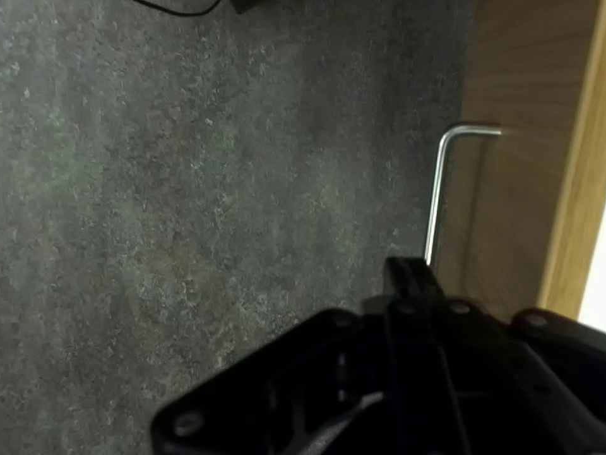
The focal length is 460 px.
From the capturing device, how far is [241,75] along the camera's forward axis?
3.251ft

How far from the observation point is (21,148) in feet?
3.472

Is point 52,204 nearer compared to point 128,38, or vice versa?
point 128,38

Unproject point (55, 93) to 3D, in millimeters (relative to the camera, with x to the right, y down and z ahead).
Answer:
(-533, -290, 1020)

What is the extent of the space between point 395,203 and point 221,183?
15.72 inches

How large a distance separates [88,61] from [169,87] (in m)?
0.175

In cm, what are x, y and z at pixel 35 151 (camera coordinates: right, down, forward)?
(-59.8, -17.1, 106.0)

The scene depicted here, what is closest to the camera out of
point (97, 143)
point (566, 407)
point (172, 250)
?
point (566, 407)

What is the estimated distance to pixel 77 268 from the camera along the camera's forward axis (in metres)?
1.143

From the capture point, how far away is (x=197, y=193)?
107.3cm

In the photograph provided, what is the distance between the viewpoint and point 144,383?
1.236 meters

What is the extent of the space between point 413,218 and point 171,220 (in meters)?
0.563

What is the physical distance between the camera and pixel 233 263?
112.0 centimetres

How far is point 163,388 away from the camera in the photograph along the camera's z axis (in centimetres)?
123.8

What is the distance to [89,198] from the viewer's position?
108.7cm

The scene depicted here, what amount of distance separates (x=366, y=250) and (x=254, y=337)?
0.362 meters

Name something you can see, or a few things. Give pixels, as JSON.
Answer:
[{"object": "handle", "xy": [435, 196]}]

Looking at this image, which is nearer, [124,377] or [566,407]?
[566,407]
